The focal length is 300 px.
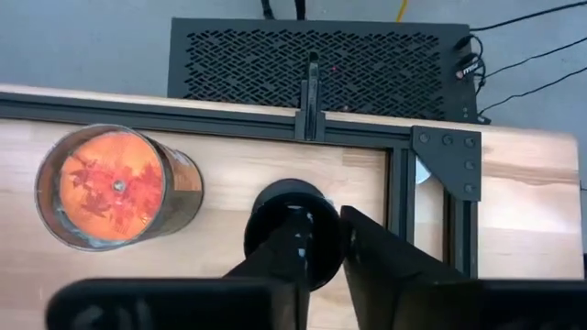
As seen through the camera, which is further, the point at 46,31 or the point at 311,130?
the point at 46,31

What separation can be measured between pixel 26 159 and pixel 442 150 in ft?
1.09

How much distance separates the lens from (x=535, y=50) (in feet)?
2.99

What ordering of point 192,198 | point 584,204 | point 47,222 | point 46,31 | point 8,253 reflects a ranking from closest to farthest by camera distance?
point 47,222
point 192,198
point 8,253
point 584,204
point 46,31

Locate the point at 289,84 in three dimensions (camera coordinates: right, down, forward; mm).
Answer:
(-10, -148, 532)

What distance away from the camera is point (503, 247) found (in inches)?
9.76

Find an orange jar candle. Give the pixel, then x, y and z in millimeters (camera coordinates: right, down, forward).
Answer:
(116,187), at (-103, 12, 169)

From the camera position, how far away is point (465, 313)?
36 mm

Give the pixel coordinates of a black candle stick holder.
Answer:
(285,206)

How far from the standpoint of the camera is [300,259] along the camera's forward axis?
0.220 ft

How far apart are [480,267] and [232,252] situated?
0.20m

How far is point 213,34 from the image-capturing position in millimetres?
539

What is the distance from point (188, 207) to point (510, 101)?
1.02 metres

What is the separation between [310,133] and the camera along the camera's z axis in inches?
9.24

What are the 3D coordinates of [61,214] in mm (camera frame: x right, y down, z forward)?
(-128, 26, 160)

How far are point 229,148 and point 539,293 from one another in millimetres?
229

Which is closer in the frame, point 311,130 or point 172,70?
point 311,130

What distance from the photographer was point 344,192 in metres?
0.25

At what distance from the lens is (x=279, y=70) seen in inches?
21.17
